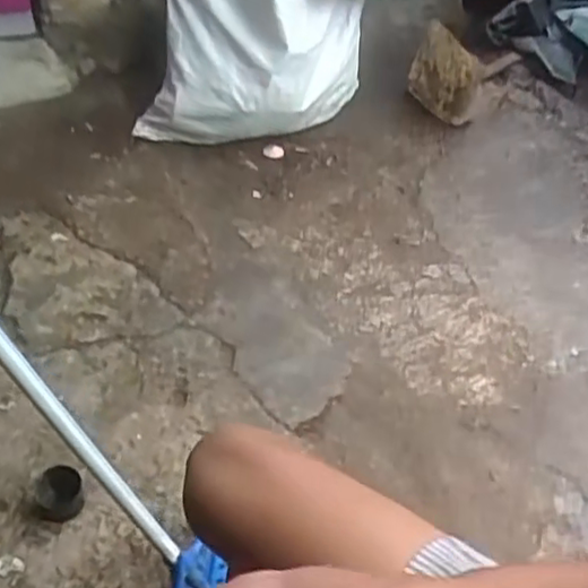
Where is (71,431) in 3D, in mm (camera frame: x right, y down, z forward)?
(-223, 138, 754)

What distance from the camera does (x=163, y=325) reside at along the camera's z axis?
4.563 feet

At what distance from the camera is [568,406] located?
1357 millimetres

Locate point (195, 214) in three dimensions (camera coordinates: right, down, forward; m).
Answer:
(-0.211, -0.171, 1.582)

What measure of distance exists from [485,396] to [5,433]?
0.83 m

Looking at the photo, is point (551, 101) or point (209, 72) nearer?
point (209, 72)

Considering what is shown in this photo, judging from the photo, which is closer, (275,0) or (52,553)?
(52,553)

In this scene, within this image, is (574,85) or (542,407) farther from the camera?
(574,85)

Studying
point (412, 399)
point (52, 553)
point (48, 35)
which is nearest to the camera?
point (52, 553)

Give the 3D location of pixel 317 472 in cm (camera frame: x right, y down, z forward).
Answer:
(1.7, 12.9, 54.1)

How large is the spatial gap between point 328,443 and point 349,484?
0.71m

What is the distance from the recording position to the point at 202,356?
1342 mm

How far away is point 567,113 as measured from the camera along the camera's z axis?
193.0 centimetres

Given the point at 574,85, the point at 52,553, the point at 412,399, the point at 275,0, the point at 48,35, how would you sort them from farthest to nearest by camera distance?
the point at 574,85 → the point at 48,35 → the point at 275,0 → the point at 412,399 → the point at 52,553

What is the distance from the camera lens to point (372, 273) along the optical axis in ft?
4.97

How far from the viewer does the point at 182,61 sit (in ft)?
5.40

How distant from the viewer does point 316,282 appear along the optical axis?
1.51 m

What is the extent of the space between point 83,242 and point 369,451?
28.39 inches

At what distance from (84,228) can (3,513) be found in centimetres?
61.6

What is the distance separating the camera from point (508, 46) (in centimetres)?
201.1

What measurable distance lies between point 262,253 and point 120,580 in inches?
27.94

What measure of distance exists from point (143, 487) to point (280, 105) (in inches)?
35.62

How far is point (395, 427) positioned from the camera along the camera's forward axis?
4.235 feet
